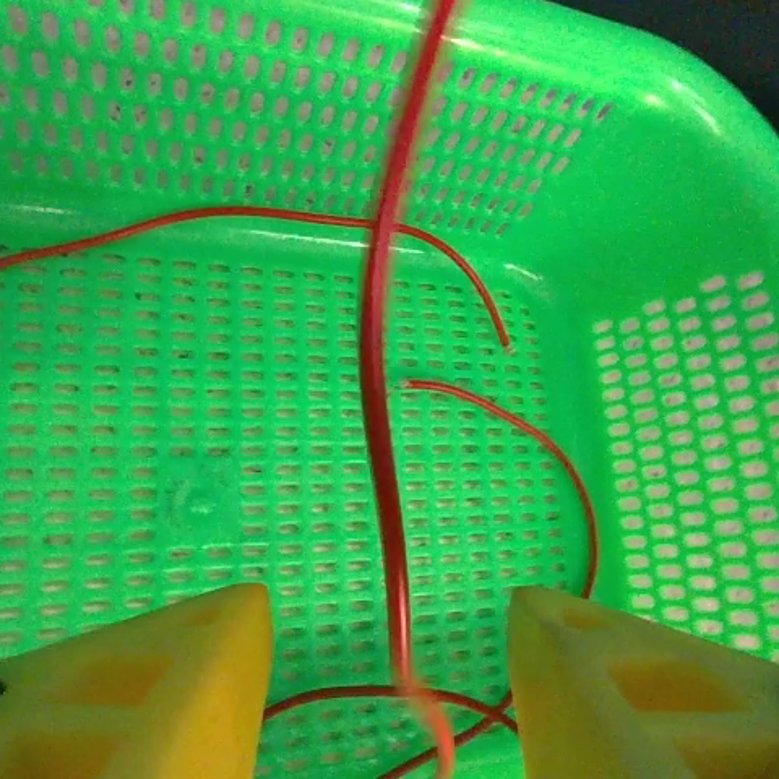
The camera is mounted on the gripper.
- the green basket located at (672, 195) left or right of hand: right
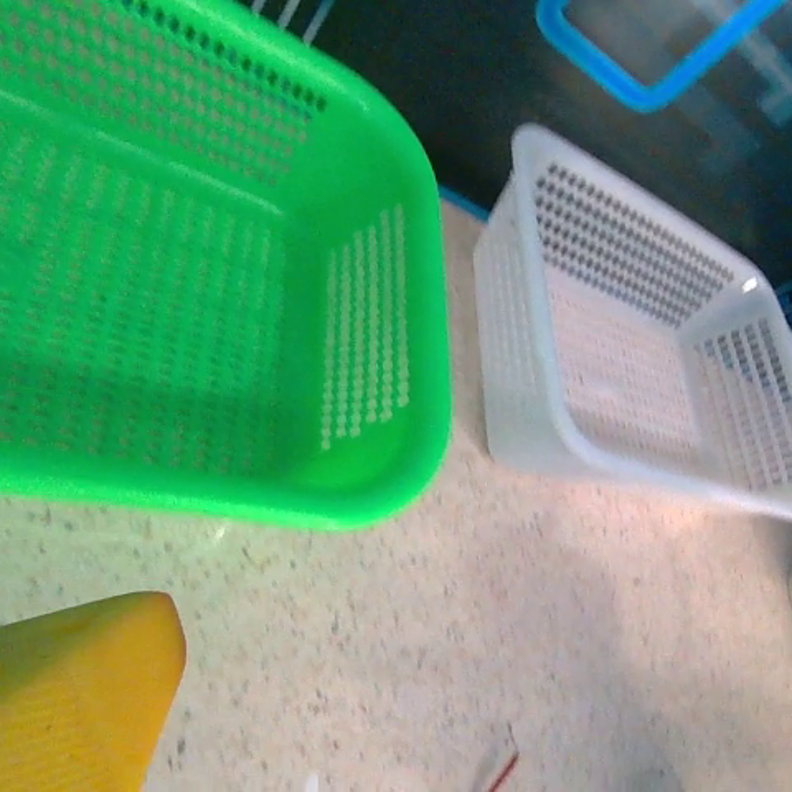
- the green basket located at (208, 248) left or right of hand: left
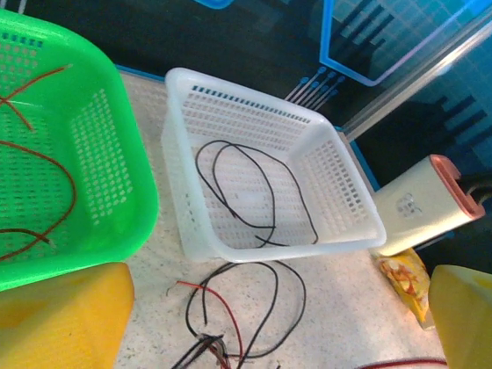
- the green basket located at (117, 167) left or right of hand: left
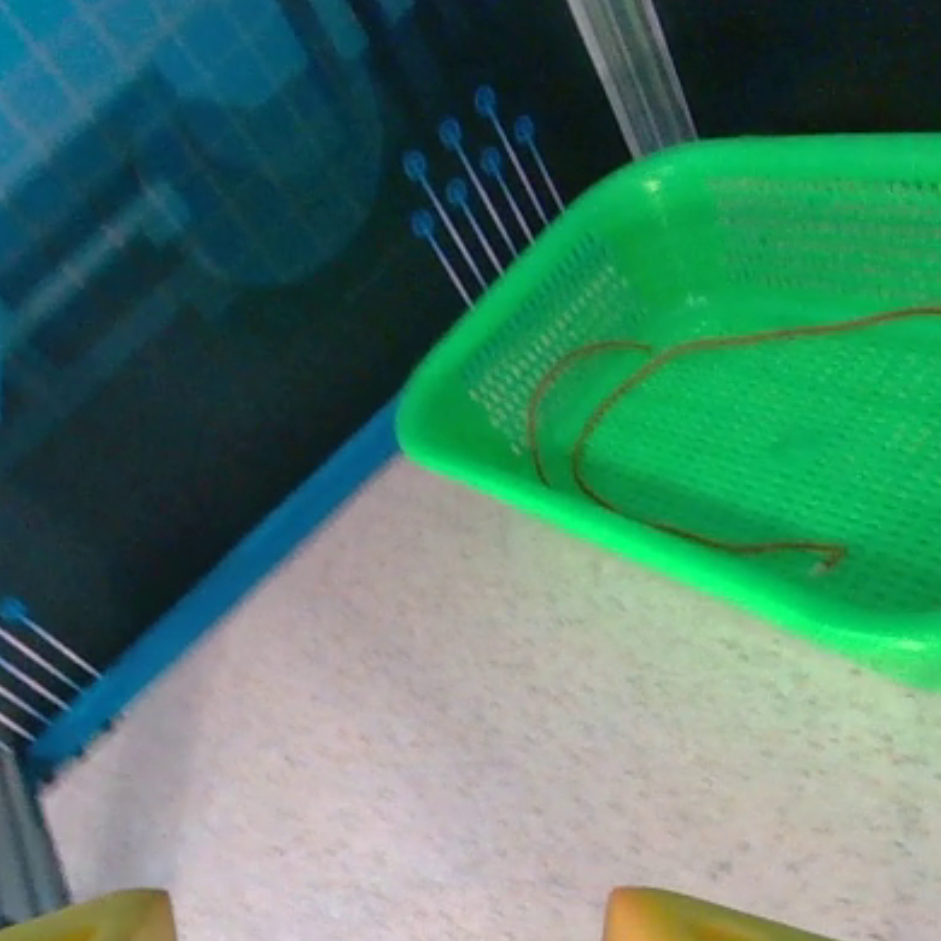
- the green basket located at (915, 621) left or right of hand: right
